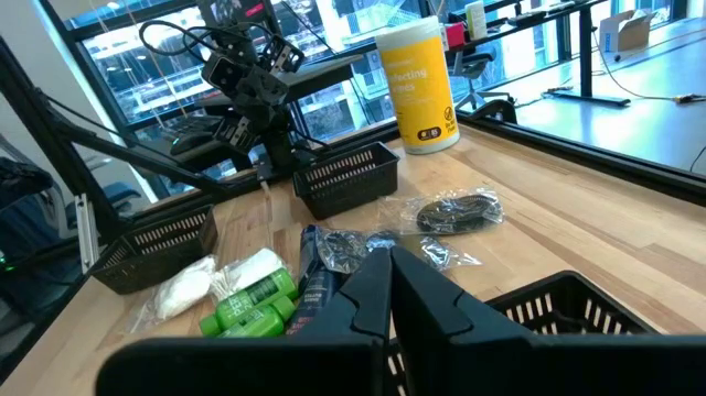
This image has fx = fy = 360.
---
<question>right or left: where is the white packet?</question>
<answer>Left</answer>
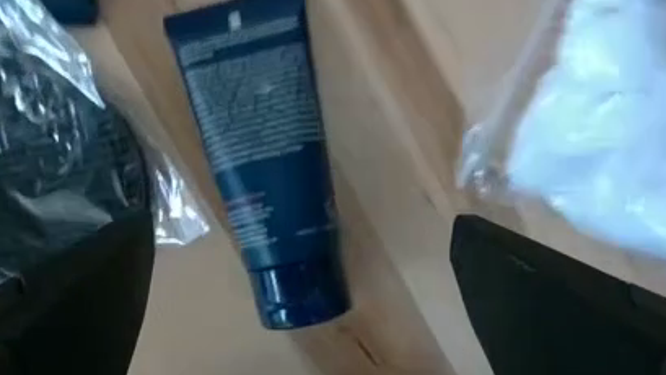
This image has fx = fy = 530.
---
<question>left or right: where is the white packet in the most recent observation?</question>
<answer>Right</answer>
